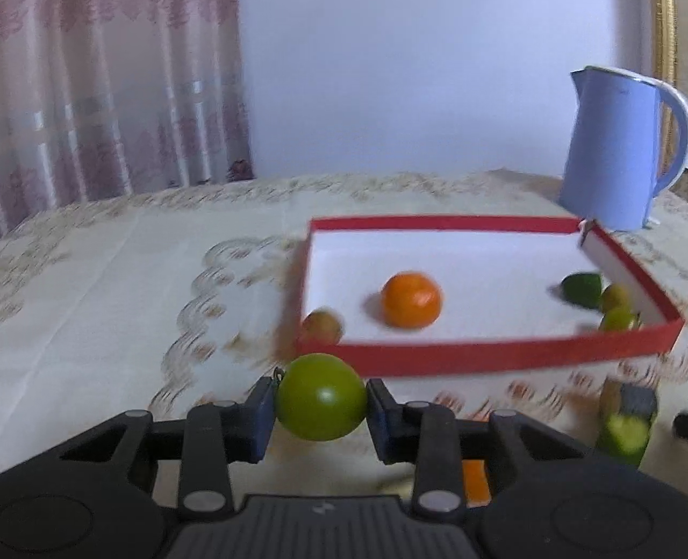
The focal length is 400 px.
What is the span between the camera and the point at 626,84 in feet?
1.266

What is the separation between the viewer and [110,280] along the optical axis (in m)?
0.351

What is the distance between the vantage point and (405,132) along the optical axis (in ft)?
3.612

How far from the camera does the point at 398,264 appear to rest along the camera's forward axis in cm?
36.6

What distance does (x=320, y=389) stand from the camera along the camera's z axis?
0.128 meters

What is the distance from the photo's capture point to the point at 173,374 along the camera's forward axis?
246mm

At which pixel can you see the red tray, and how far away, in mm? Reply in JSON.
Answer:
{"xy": [485, 352], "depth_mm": 232}

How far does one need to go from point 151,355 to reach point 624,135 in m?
0.599

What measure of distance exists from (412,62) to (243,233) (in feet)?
2.757

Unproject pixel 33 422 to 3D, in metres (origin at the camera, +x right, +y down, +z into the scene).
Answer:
(-0.206, 0.094, 0.195)

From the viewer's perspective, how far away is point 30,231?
0.472 meters

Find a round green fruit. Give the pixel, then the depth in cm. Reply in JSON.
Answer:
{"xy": [322, 405], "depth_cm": 12.7}

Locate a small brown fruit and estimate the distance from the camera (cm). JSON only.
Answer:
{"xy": [322, 324], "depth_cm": 25.6}

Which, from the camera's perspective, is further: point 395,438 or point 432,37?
point 432,37

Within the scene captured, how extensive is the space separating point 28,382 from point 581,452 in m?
0.329

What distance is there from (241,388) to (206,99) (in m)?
1.108

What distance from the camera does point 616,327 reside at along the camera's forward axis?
24.4cm

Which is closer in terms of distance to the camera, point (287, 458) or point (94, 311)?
point (287, 458)

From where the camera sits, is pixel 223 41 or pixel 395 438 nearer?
pixel 395 438

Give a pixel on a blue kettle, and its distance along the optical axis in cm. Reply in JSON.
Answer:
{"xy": [613, 150], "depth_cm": 43.7}

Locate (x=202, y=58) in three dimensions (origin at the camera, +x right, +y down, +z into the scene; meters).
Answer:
(-0.417, -0.669, 1.022)
